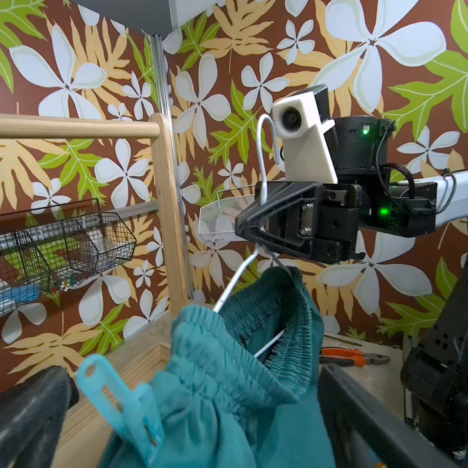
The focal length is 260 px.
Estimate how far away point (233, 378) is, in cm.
15.9
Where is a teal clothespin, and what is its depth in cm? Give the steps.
Position in the image: (136, 423)
Endpoints: (107, 421), (148, 385)
Size in the image = √((148 - 107)² + (421 - 385)²) = 55 px
True size ≈ 2.4 cm
Distance = focal length × true size / size in the image = 260 × 2.4 / 55 = 11.3 cm
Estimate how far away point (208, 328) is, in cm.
15.6
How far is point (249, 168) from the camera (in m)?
0.854
